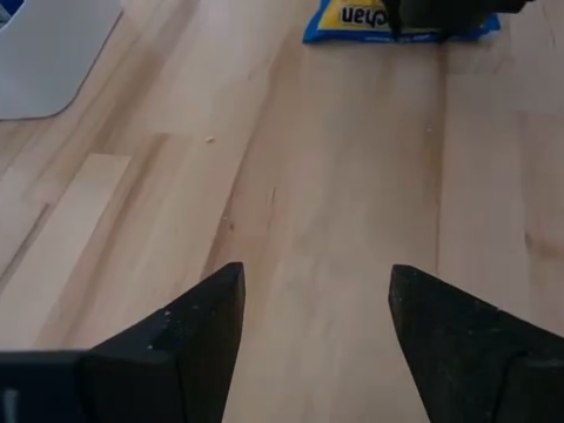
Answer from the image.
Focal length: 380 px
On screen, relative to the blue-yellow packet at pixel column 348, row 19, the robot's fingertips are lower.
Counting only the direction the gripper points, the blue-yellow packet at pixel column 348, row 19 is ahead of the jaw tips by 0.258 m.
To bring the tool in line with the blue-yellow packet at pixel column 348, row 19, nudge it right.
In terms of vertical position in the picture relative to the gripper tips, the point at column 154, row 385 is further down.
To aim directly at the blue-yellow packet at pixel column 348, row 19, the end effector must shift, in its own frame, up.
